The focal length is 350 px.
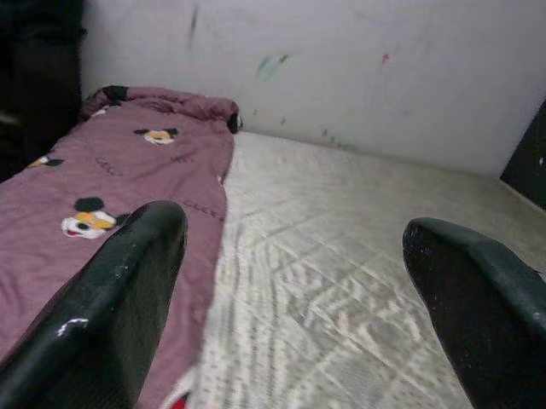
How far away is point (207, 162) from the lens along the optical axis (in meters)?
1.003

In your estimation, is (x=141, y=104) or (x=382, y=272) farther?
(x=141, y=104)

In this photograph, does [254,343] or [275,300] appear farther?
[275,300]

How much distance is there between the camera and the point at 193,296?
0.554m

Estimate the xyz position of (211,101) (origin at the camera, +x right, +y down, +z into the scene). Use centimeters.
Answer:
(-23.3, -37.3, 126.7)

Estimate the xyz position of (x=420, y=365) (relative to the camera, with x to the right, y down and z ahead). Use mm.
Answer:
(240, 266, 572)

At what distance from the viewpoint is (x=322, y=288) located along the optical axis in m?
0.685

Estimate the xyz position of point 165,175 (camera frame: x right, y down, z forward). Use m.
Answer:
(-0.283, -0.075, 0.895)

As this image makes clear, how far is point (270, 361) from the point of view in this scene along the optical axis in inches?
20.48

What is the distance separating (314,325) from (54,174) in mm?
675

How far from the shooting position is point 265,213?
885 millimetres

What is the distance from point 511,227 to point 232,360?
1.073m

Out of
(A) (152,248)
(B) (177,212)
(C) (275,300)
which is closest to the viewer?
(A) (152,248)

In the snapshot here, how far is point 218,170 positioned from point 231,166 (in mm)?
106

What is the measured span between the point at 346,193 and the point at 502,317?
1.046m

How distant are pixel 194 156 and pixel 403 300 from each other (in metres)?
0.679

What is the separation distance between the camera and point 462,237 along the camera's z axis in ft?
0.263

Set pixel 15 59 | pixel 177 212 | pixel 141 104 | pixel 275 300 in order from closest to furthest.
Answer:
pixel 177 212 < pixel 275 300 < pixel 15 59 < pixel 141 104

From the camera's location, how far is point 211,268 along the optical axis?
0.644m

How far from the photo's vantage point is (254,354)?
525 millimetres

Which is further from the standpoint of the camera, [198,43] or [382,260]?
[198,43]

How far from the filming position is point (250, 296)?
62.6cm

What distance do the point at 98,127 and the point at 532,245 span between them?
137.1 centimetres
